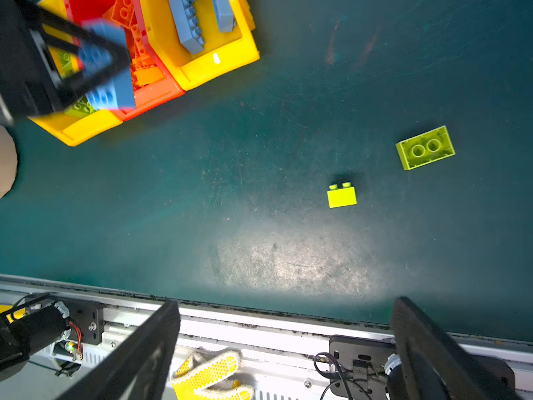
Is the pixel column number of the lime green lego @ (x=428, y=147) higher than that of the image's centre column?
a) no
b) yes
b) yes
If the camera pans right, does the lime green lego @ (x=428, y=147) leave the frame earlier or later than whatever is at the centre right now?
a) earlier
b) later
b) later
